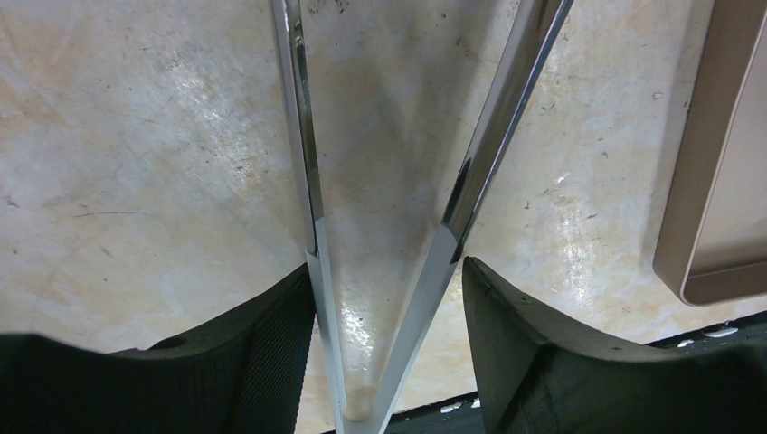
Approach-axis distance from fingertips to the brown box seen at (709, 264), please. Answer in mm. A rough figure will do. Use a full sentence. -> The gripper's remaining advance to be level with the brown box seen at (709, 264) is 10 millimeters.
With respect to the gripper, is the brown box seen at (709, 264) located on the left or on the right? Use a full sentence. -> Relative to my fingers, the brown box seen at (709, 264) is on my right.
